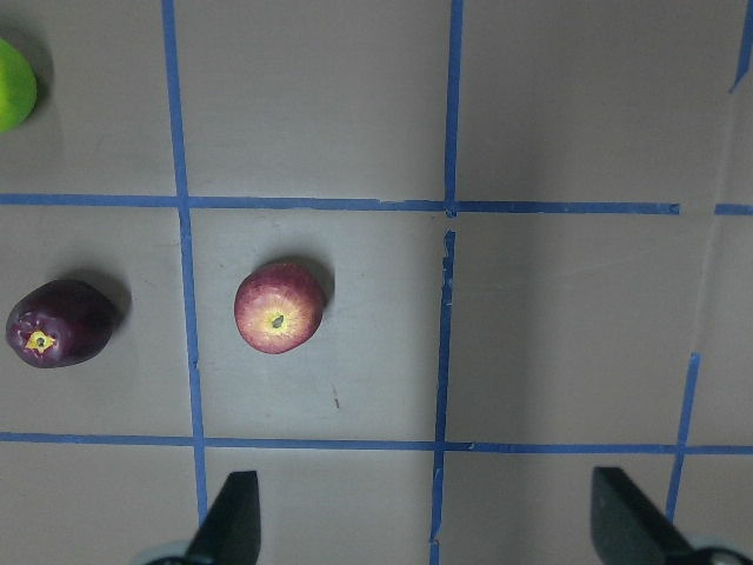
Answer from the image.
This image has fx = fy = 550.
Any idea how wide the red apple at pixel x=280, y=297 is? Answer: Approx. 7.8 centimetres
